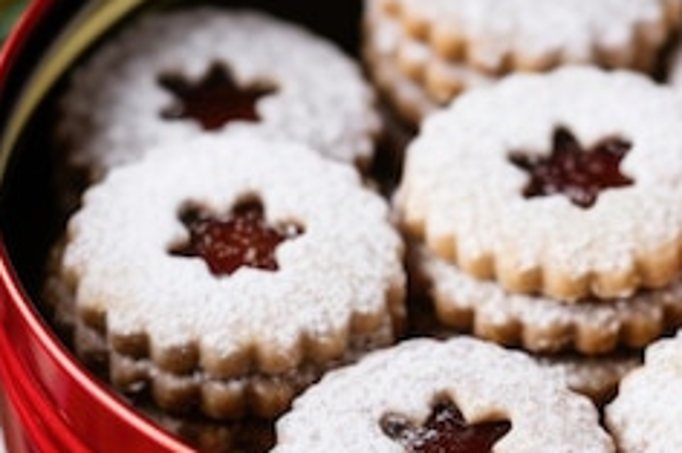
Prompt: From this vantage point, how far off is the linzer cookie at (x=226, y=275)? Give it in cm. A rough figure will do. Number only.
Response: 59

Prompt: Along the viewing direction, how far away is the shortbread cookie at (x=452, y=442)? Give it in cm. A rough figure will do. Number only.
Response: 56

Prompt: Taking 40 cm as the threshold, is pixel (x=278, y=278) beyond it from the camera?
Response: Yep

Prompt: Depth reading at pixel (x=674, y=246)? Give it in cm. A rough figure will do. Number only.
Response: 60

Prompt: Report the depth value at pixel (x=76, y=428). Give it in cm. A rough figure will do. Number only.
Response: 55

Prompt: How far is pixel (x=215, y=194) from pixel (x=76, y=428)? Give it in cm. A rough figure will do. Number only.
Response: 7

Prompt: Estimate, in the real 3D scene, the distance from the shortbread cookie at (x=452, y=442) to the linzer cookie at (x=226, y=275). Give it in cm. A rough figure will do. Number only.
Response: 6

